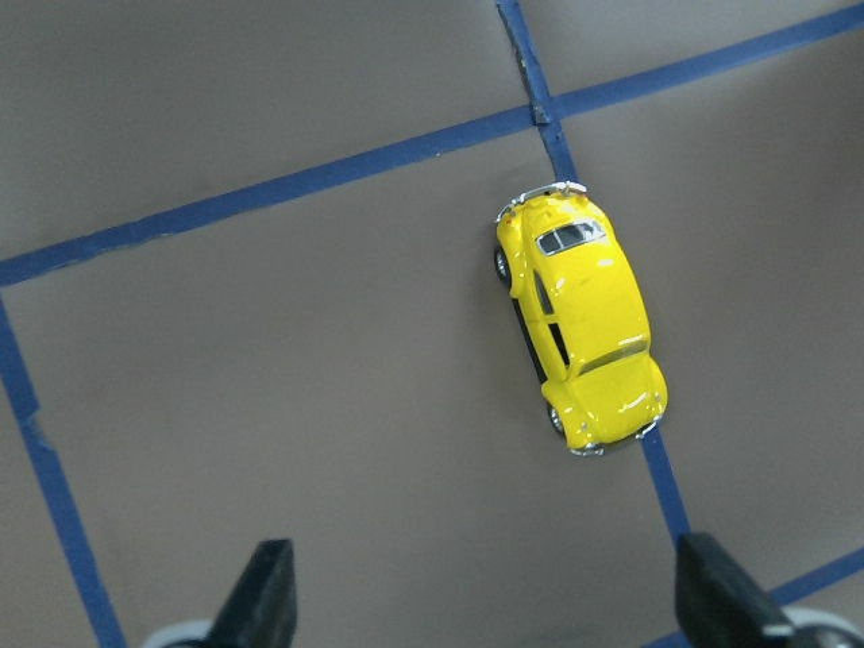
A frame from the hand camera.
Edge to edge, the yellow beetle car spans 4.8 centimetres.
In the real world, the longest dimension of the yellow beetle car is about 11.0 centimetres.
